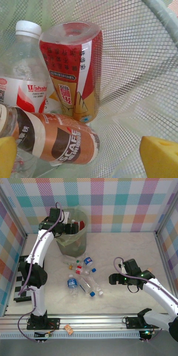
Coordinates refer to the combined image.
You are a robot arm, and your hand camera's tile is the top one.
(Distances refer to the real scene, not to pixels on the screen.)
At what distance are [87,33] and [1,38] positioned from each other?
130 mm

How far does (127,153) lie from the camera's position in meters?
0.163

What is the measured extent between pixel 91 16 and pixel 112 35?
0.108 feet

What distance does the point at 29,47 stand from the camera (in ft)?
0.585

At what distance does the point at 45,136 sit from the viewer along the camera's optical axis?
0.139 meters

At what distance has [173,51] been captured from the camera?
5.24 inches

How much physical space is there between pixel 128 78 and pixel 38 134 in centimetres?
11.9

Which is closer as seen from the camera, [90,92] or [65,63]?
[65,63]

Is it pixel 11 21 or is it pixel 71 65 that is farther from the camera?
pixel 11 21

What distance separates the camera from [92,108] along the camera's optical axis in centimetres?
21.1

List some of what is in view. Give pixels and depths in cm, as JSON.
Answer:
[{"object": "bottles", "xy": [71, 70], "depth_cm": 15.8}]

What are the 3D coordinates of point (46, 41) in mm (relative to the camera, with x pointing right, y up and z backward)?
(-44, 49, -149)

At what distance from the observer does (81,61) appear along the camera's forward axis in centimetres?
15.1

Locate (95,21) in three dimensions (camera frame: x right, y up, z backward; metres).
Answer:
(0.008, 0.081, -0.175)

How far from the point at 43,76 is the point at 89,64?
0.216 feet

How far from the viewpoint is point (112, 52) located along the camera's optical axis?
18.9 cm

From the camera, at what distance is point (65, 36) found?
0.509 ft

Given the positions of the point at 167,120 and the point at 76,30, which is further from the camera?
the point at 76,30
